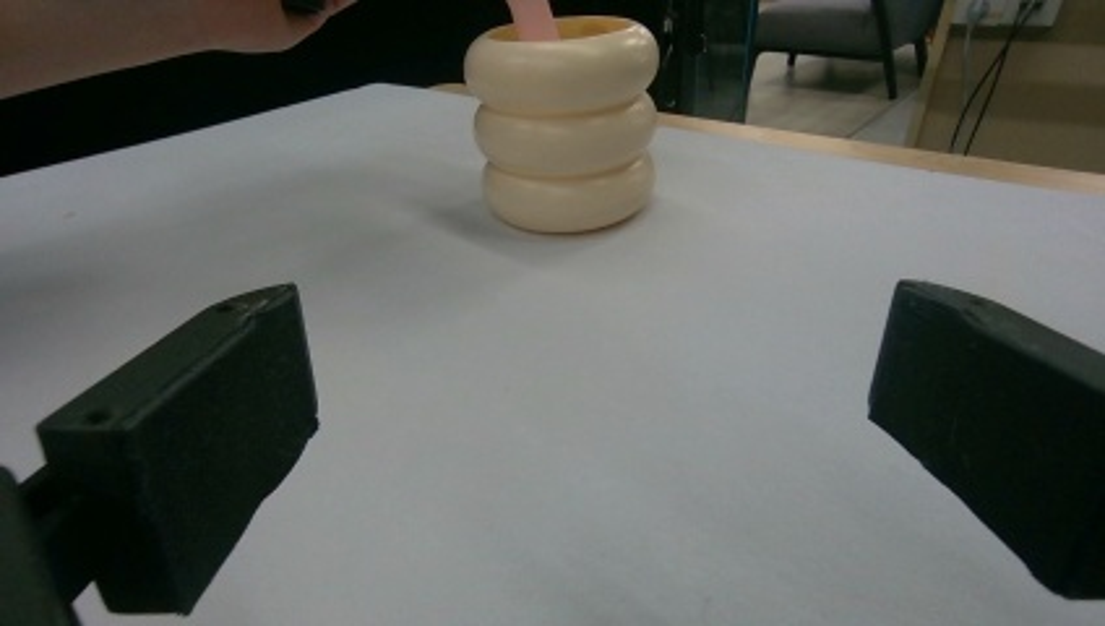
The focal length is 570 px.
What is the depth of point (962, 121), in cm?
125.4
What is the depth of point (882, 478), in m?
0.17
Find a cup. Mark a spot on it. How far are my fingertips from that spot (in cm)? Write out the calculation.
Where the fingertips would meet: pixel (596, 346), depth ≈ 11.2 cm
Cup: pixel (566, 123), depth ≈ 28.2 cm
Forward = object depth - fingertip depth = 28.2 - 11.2 = 17.0 cm
Right of the fingertips ≈ -0.1 cm
Down from the fingertips ≈ -10.1 cm
Total distance = √(forward² + right² + down²) = √(17.0² + (-0.1)² + (-10.1)²) = 19.8 cm
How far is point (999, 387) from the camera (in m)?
0.07
